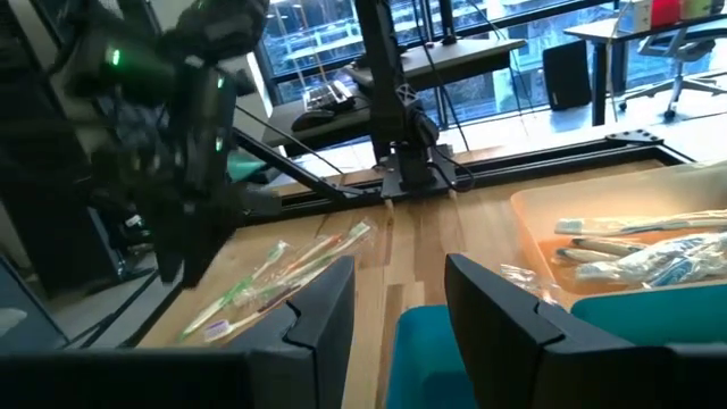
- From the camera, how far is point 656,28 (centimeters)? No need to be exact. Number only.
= 176
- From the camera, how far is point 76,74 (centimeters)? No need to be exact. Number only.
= 28
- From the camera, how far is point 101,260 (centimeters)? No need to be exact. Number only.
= 241
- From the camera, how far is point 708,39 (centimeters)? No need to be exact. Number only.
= 253
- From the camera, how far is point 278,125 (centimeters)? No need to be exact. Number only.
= 112
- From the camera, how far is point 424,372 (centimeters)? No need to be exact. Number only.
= 31
